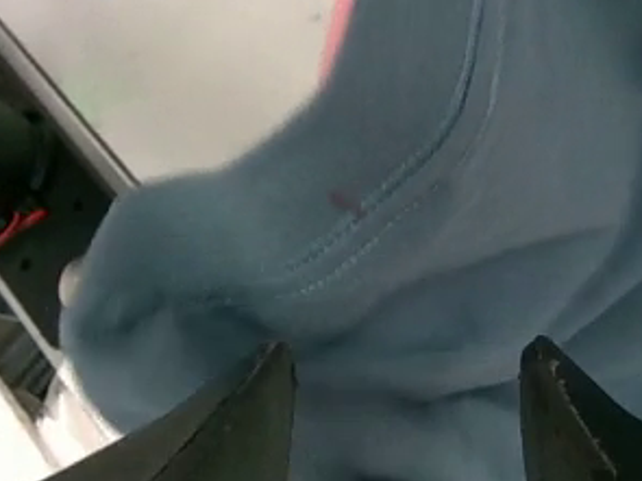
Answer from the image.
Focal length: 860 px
Question: Check whether the distance from the camera to the surface at <85, 164> is below 20 cm. (yes/no)
Answer: No

Question: How far would I have to move to get from the surface at <85, 164> to the surface at <290, 101> in a straight line in centimeters?
Answer: 11.0 cm

Question: depth of the surface at <277, 421>
Measure in centimeters.
Answer: 13.4 cm

